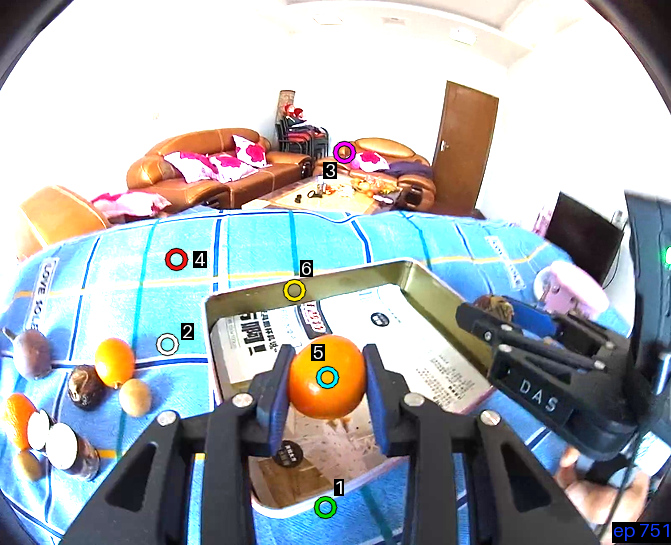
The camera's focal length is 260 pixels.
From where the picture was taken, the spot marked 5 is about 9 centimetres away.
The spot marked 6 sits 21 centimetres from the camera.
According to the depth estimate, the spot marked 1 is 10 centimetres from the camera.
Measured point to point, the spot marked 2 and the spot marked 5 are 16 centimetres apart.
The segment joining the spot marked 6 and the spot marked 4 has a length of 12 centimetres.
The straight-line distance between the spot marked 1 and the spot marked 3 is 382 centimetres.
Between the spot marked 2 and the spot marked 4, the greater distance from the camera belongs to the spot marked 4.
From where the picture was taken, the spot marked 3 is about 332 centimetres away.
